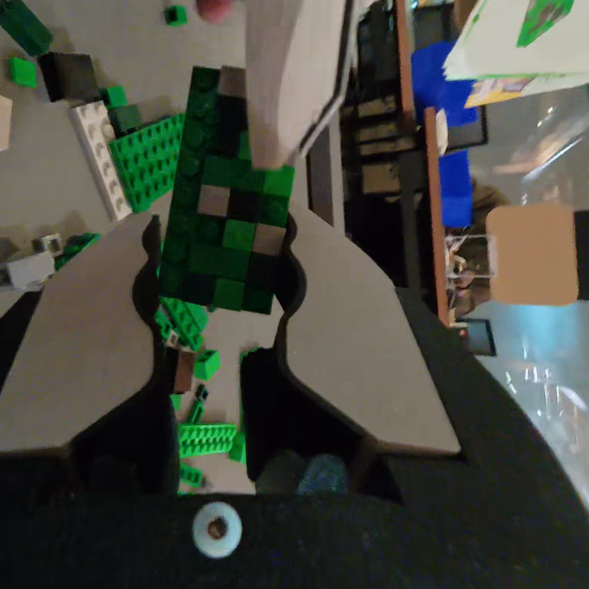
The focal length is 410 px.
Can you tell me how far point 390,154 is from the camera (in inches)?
73.89

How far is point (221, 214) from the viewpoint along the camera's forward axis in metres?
0.107

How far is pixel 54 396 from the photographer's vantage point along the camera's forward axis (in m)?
0.066

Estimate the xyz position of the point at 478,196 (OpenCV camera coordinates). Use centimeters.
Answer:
(83.3, -48.7, 209.1)

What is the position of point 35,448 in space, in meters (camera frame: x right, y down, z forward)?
(-0.039, 0.023, 0.060)

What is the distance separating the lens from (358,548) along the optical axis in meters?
0.054

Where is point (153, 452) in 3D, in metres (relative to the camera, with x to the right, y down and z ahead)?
(-0.030, 0.032, 0.087)

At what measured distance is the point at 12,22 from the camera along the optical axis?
11.0 centimetres

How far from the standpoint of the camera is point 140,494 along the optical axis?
56 mm

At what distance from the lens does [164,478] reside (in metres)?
0.084

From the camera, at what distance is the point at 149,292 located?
96mm

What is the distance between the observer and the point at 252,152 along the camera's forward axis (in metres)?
0.088
